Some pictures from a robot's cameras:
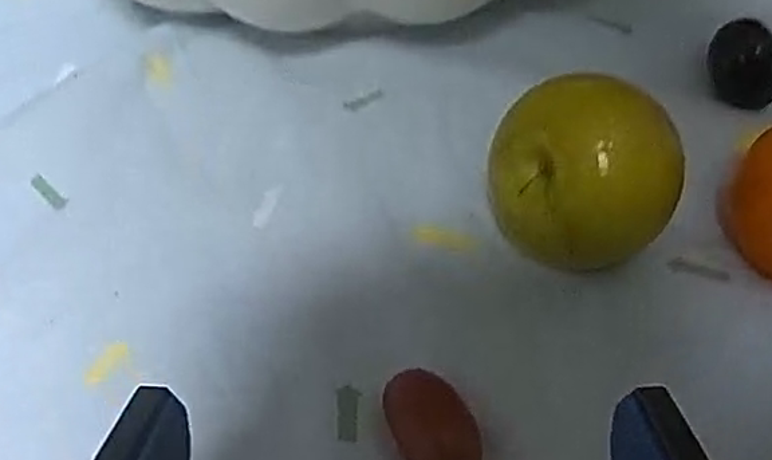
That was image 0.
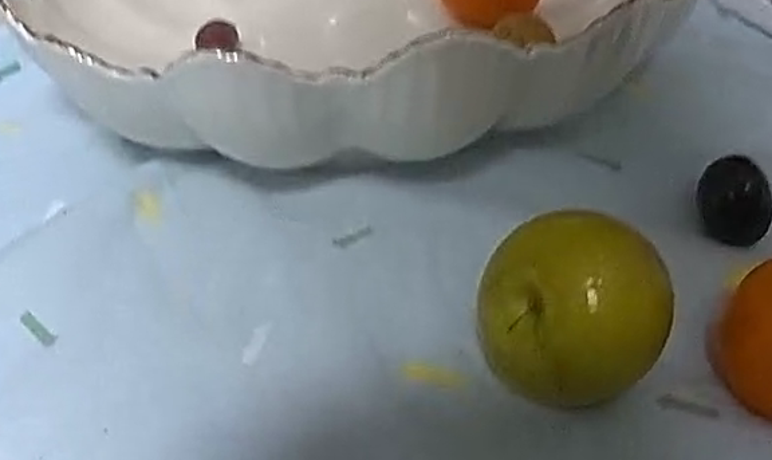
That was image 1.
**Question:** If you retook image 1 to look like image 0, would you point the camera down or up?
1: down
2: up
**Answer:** 1

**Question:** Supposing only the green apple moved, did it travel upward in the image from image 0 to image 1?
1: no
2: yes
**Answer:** 1

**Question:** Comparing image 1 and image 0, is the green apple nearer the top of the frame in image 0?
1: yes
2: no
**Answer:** 1

